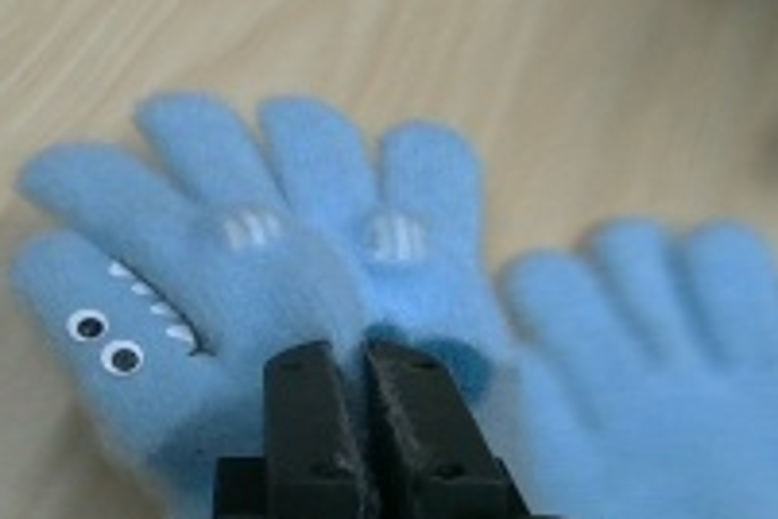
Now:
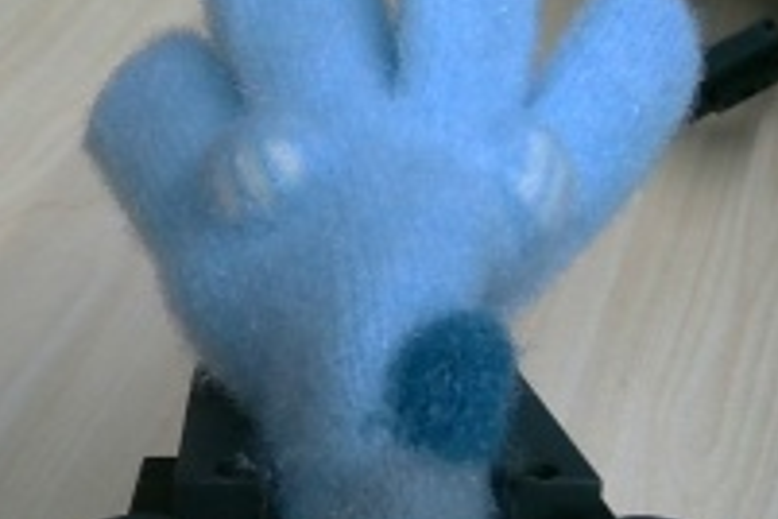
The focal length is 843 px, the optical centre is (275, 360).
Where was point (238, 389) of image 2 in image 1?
moved
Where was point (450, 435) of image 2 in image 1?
moved
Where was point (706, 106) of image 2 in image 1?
out of view
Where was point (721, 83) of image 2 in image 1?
out of view
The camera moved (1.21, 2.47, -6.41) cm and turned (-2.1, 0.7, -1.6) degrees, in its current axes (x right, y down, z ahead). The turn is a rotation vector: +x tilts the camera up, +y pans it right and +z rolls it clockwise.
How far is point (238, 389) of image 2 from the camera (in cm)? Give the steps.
Same point in image 1: it moved, so can't triangulate
Estimated depth ≈ 8.9 cm
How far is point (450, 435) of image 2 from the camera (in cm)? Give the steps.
Same point in image 1: it moved, so can't triangulate
Estimated depth ≈ 7.8 cm
